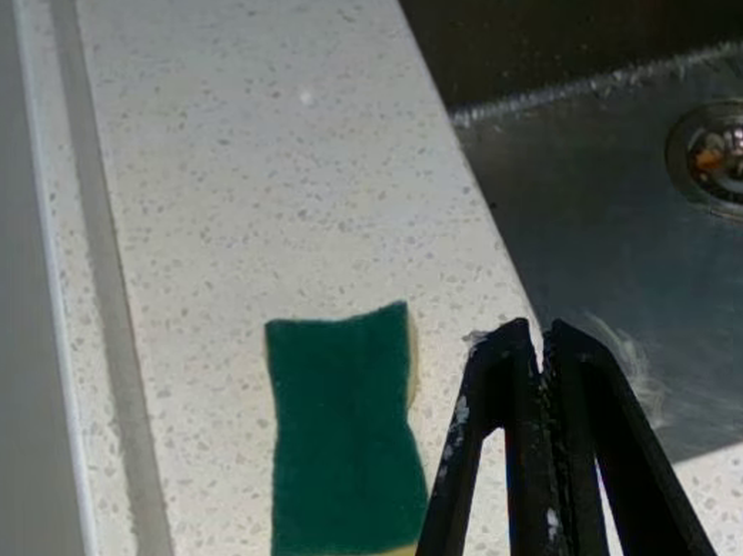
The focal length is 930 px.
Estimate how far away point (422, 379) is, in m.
0.35
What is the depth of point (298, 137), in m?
0.41
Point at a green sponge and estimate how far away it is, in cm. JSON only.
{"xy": [348, 508], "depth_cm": 32.4}
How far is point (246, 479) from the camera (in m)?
0.34
